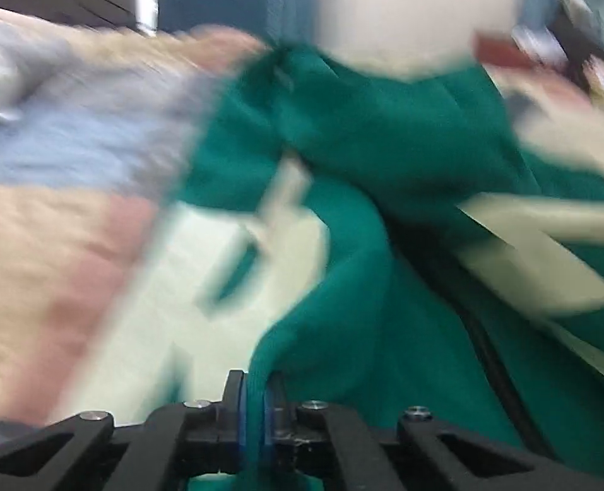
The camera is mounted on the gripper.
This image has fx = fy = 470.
The scene depth at pixel (x=172, y=423) is 0.09 m.
The depth of pixel (x=53, y=291) is 0.31 m.
Along the camera's viewing axis, pixel (x=32, y=372) is 0.25 m out.
Pixel (x=32, y=372) lies at a distance from pixel (x=320, y=11) of about 2.28 m.
The distance between the camera and pixel (x=1, y=218) comes out to 0.38 m.
From where the picture was taken, pixel (x=465, y=167) is about 0.30 m away.
Given pixel (x=320, y=11) and pixel (x=161, y=179), the farther one from the lens is pixel (x=320, y=11).
